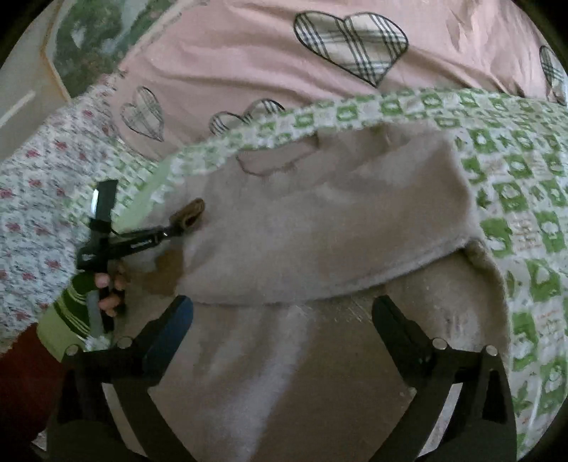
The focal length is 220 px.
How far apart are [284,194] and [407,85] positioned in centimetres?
33.6

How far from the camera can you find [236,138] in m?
0.442

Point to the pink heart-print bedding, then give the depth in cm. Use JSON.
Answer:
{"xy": [249, 60], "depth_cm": 33.4}

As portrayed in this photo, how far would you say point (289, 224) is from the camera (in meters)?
0.237

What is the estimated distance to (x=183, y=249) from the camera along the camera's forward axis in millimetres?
293

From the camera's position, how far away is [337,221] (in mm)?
215

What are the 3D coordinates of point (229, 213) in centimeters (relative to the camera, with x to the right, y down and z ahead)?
(-7.2, -2.9, 29.7)

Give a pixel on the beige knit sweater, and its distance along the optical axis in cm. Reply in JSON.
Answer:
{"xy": [320, 220], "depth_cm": 22.5}

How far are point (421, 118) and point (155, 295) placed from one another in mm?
472

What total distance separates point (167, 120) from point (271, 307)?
580mm

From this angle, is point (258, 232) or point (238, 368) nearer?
point (238, 368)

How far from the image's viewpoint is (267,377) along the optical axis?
14.9cm

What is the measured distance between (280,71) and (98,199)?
391 millimetres

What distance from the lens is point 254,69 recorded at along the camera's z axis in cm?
34.8

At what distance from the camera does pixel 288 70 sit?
34.3cm

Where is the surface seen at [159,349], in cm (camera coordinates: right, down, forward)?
(-5.1, 4.9, 7.2)

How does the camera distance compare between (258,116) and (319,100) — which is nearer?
(319,100)

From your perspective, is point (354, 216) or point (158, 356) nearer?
point (158, 356)

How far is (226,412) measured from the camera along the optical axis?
0.135 meters

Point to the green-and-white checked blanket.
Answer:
(515,199)
